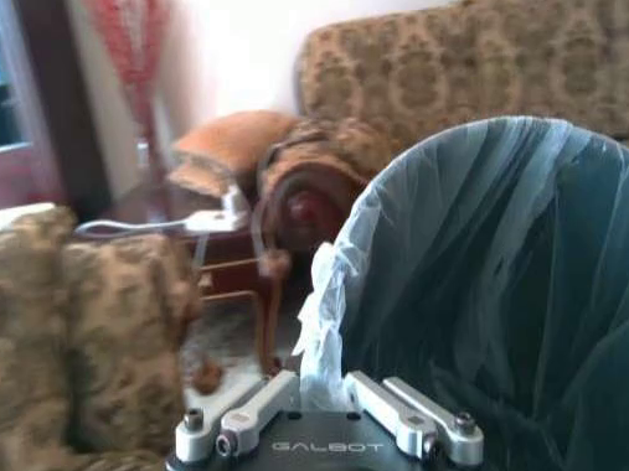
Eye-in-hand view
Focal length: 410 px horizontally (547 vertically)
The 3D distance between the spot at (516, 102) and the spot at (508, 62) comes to 13 centimetres.
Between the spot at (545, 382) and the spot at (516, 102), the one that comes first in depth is the spot at (545, 382).
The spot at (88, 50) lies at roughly 200 centimetres from the camera.
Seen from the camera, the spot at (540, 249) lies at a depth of 24 centimetres.
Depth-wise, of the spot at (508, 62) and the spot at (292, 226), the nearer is the spot at (292, 226).
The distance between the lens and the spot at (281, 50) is 200 centimetres.
